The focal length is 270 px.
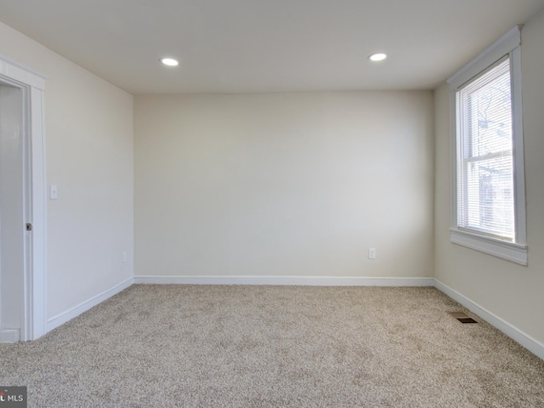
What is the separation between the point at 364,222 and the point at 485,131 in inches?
57.6

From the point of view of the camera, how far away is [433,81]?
301 cm

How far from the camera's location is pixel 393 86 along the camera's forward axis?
3.13m

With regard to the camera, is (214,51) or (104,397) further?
(214,51)

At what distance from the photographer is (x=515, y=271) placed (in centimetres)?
213

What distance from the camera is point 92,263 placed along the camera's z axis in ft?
8.92

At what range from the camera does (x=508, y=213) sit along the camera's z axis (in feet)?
7.31

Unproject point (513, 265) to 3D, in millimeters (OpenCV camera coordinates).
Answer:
(1882, 479, 2150)

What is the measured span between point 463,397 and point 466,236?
1.62 m

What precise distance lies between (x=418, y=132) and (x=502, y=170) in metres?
1.15

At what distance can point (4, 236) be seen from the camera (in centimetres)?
201

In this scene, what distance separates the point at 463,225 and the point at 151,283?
11.9 ft

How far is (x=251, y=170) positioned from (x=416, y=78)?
2078 mm

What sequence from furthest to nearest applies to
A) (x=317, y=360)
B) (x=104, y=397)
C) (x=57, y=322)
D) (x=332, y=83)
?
(x=332, y=83)
(x=57, y=322)
(x=317, y=360)
(x=104, y=397)

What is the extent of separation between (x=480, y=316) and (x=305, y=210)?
1.96 m

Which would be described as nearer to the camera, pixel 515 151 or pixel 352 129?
pixel 515 151

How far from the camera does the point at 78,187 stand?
8.25 feet

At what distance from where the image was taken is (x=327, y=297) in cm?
297

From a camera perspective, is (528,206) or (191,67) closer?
(528,206)

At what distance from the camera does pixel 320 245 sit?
11.1 ft

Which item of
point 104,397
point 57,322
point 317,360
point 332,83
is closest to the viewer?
point 104,397

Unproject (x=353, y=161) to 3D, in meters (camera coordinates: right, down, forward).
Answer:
(0.99, -0.52, 3.32)

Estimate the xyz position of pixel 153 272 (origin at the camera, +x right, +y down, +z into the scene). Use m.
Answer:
(-1.52, 0.87, 3.42)
